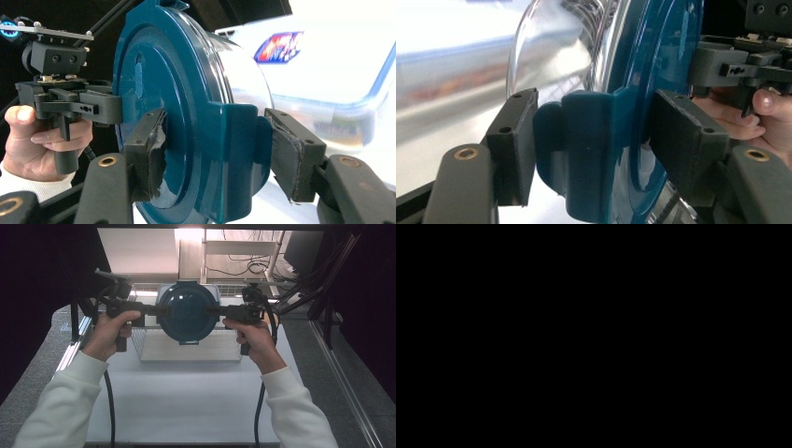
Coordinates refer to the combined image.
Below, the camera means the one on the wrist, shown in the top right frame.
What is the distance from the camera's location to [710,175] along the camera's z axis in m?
0.083

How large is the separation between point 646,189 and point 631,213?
17mm

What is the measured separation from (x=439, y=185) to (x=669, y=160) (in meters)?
0.077

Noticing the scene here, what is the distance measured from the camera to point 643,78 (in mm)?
104

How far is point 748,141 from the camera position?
265mm

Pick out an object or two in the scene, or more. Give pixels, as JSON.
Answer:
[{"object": "clear bowl", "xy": [564, 30]}]

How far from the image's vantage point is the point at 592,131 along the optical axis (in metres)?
0.095

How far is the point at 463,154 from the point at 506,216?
35.9 centimetres

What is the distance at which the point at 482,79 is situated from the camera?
0.469 m

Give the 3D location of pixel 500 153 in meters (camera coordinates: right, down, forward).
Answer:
(-0.028, 0.012, 0.078)

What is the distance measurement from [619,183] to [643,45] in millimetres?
55

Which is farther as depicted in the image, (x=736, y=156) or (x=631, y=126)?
(x=631, y=126)

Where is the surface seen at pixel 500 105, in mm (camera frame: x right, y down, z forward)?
(-168, -11, 465)

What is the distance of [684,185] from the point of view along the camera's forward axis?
0.292 feet

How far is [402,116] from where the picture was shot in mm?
346

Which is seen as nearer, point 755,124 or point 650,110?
point 650,110

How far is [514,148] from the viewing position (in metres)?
0.077

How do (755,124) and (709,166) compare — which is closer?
(709,166)
